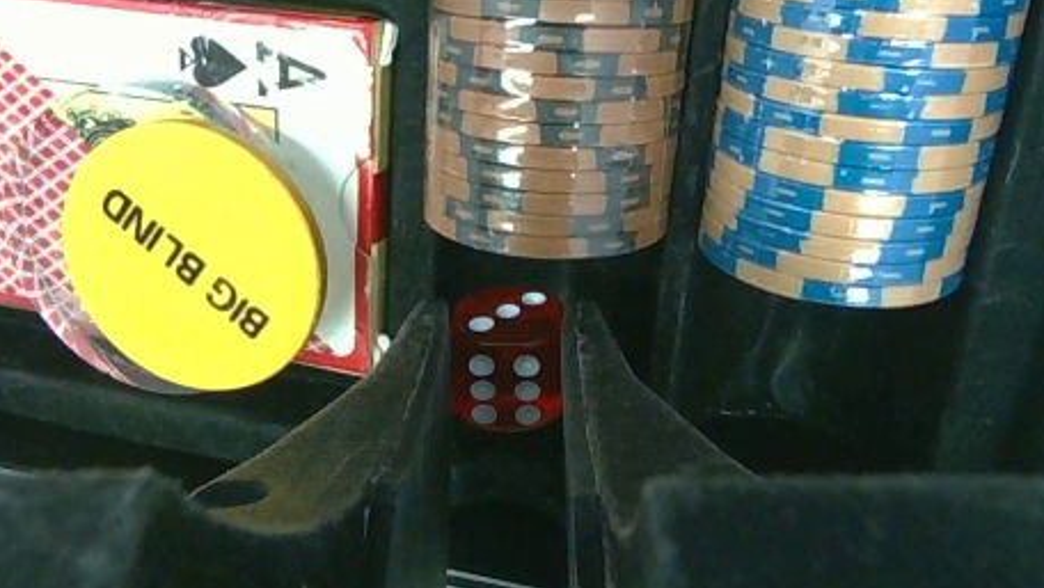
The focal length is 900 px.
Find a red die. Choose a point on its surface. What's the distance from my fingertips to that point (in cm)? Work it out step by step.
Where the fingertips would meet: at (519, 325), depth ≈ 14.9 cm
Red die: at (507, 362), depth ≈ 14.1 cm
Ahead = object depth - fingertip depth = 14.1 - 14.9 = -0.8 cm
Right of the fingertips ≈ -0.2 cm
Down from the fingertips ≈ 0.5 cm
Total distance = √(ahead² + right² + down²) = √((-0.8)² + (-0.2)² + 0.5²) = 1.0 cm
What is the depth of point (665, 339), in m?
0.15
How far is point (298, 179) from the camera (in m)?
0.15
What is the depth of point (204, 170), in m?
0.14
